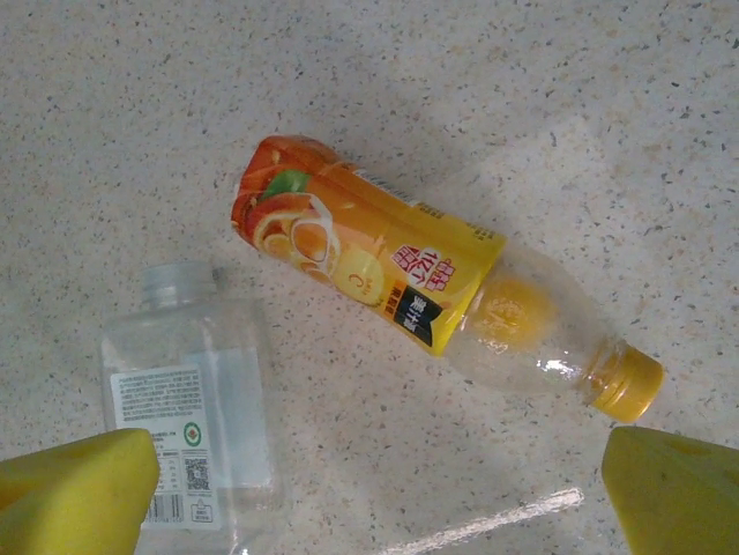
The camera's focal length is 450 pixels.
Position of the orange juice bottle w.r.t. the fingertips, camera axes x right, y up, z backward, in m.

(0.044, 0.026, -0.086)

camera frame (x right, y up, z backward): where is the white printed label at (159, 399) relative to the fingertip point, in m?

(-0.114, -0.028, -0.146)

